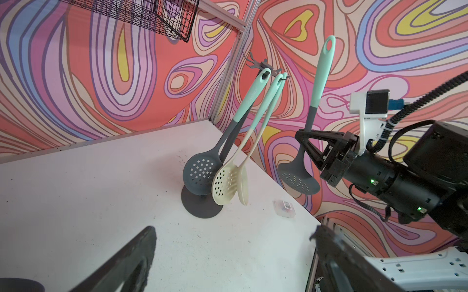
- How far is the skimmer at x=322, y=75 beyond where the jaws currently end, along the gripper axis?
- 241 mm
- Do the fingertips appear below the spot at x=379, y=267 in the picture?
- no
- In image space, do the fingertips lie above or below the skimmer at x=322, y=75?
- below
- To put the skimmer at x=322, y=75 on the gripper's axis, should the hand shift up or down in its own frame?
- up
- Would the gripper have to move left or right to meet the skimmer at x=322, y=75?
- right
